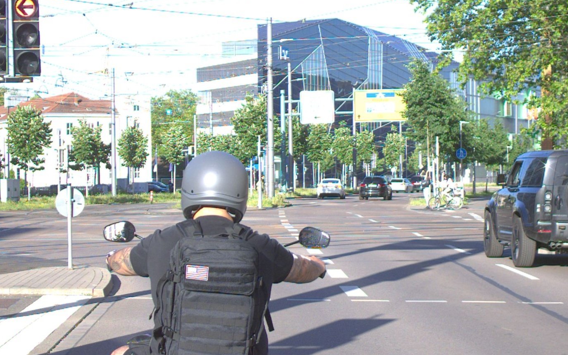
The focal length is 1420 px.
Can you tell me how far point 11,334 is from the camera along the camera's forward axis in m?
13.0

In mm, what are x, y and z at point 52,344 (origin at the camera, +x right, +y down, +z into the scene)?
(-2021, 1454, 12369)

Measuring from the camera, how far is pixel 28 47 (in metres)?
13.7

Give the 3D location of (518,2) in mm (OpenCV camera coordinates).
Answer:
(10338, -7658, 62905)

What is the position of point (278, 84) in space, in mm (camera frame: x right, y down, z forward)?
(-264, -4822, 74154)

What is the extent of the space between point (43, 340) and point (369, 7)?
75.9ft

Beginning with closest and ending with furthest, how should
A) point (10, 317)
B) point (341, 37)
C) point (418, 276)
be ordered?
1. point (10, 317)
2. point (418, 276)
3. point (341, 37)

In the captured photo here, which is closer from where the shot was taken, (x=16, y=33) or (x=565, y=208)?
(x=16, y=33)

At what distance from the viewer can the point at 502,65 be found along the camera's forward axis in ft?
225

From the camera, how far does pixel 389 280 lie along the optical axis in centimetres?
2024

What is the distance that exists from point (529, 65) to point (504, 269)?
43914 mm

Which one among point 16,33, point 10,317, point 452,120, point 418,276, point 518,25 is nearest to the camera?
point 16,33

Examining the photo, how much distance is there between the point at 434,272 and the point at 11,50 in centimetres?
972

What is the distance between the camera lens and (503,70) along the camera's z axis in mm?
68404

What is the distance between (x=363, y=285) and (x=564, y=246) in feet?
14.5

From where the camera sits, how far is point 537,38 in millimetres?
65395

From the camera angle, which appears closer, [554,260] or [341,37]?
[554,260]

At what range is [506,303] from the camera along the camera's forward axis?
17.1 meters

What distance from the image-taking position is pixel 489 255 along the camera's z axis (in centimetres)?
2620

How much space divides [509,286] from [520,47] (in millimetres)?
52279

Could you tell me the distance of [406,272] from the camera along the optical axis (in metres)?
21.6

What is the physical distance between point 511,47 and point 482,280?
2001 inches
